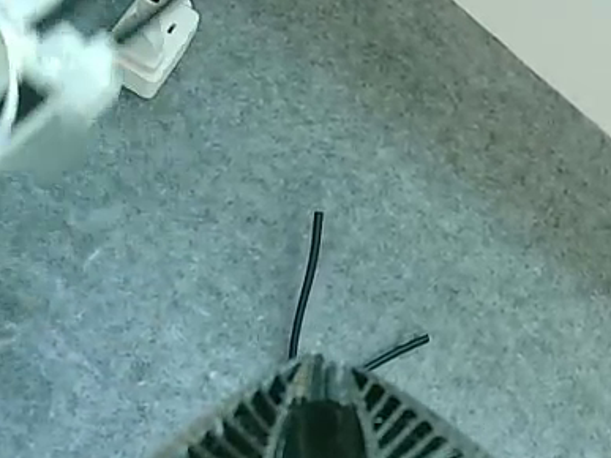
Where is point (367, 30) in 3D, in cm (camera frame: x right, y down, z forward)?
(3.6, -11.5, 41.4)

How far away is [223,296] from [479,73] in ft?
0.682

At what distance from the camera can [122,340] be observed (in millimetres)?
331

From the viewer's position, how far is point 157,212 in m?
0.352

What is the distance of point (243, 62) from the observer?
1.271 feet

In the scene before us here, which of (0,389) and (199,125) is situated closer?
(0,389)

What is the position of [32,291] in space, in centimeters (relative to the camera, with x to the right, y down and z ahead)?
(-11.8, 2.7, 32.6)

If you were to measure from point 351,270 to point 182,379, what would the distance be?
0.325 feet

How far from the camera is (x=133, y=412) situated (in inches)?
12.74

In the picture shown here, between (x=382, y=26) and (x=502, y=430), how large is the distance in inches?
9.37

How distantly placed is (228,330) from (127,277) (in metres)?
0.052

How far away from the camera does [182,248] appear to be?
0.350 meters

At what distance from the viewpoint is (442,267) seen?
38.2 centimetres

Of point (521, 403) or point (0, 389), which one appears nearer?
point (0, 389)

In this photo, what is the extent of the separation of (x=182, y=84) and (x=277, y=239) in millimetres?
92

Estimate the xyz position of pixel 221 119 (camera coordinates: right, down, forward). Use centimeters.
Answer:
(-4.2, -5.6, 37.4)

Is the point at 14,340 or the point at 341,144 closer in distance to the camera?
the point at 14,340

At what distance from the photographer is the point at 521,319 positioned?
386mm

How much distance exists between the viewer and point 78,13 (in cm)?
37.0

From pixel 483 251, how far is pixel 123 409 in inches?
7.99

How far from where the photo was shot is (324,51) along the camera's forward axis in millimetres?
403
